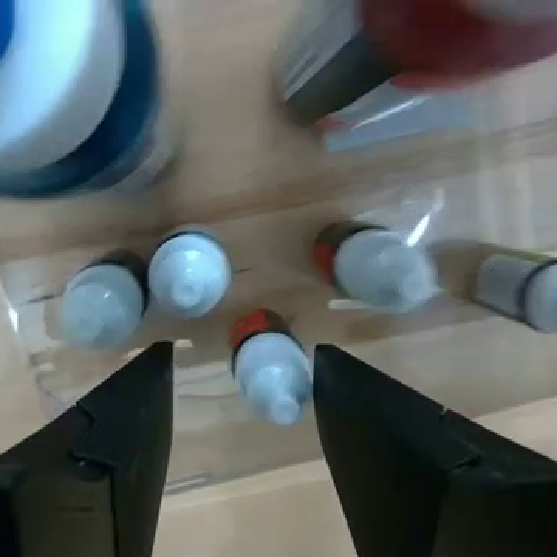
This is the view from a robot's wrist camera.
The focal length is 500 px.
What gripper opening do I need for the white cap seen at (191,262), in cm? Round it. ~2 cm
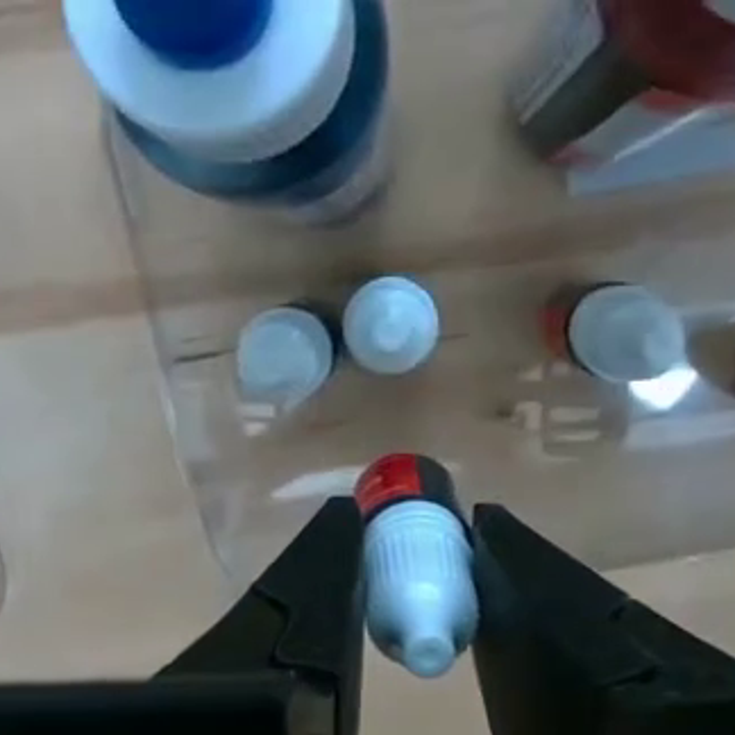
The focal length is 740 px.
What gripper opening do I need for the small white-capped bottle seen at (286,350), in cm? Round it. ~2 cm
